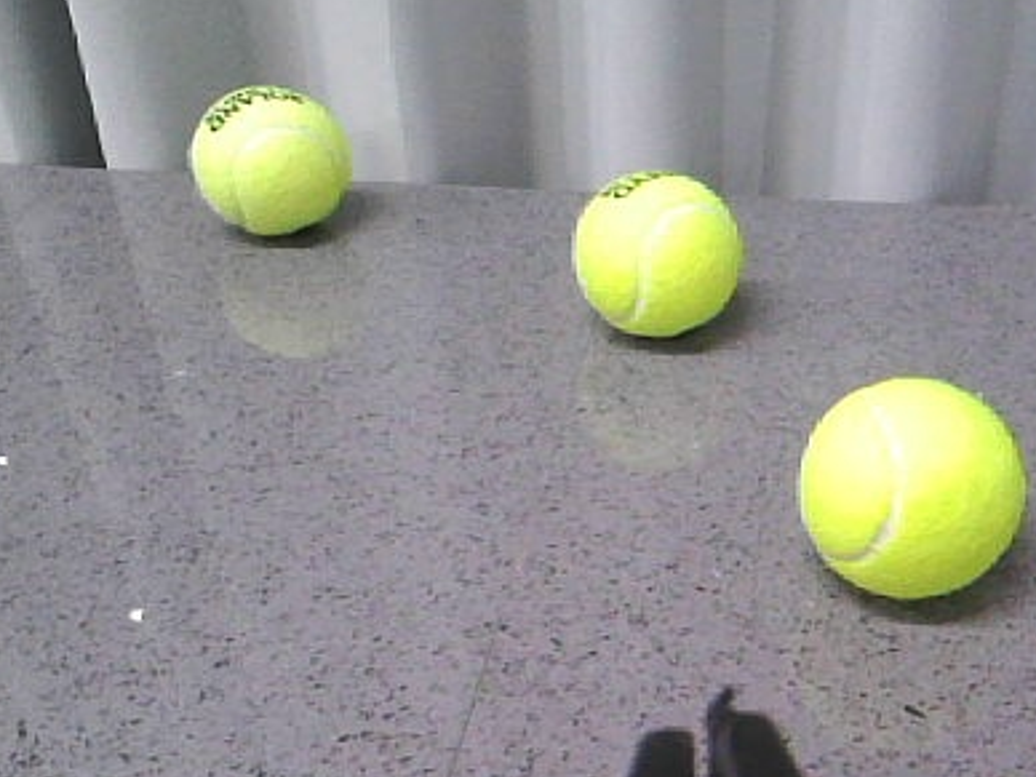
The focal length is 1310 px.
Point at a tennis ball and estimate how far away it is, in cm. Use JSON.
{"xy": [911, 465], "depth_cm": 36.9}
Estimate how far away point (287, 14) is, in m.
0.656
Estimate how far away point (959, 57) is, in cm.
64.0
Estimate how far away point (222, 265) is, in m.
0.597
